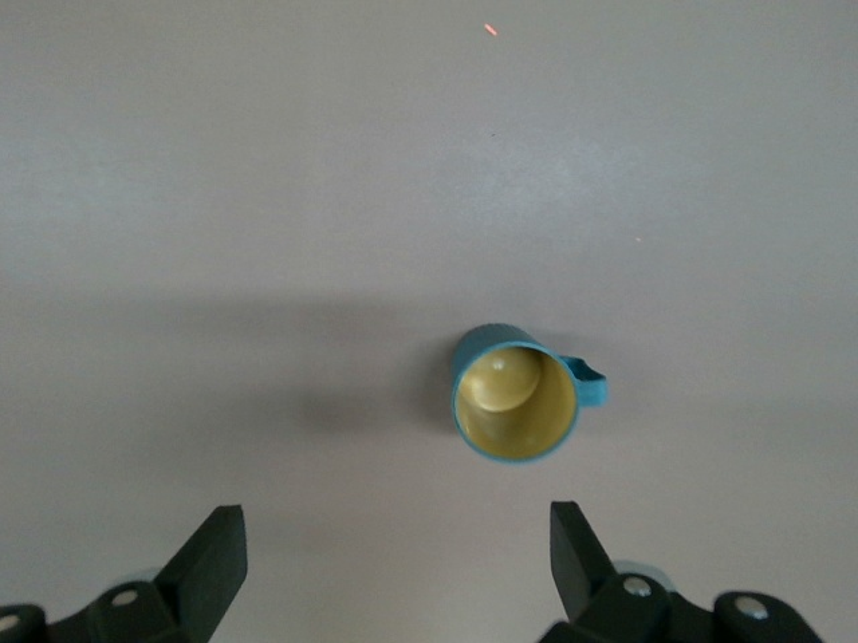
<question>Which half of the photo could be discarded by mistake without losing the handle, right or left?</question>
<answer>Left.</answer>
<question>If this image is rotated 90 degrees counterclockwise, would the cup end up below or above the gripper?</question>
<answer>Above.</answer>
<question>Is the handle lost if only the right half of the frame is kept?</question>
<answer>No.</answer>
